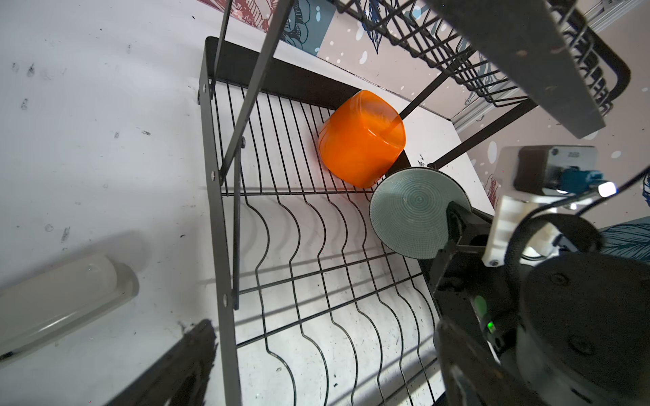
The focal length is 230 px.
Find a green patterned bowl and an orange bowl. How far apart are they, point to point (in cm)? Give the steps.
Green patterned bowl: at (408, 213), depth ≈ 29.4 cm
Orange bowl: at (363, 141), depth ≈ 27.9 cm
Difference in the image plane ≈ 10.4 cm
Depth difference = 29.4 − 27.9 = 1.5 cm
Straight-line distance = √(difference in the image plane² + depth difference²) = √(10.4² + 1.5²) = 10.5 cm
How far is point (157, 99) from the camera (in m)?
0.258
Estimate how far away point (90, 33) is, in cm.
24.9
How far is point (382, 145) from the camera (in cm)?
28.0
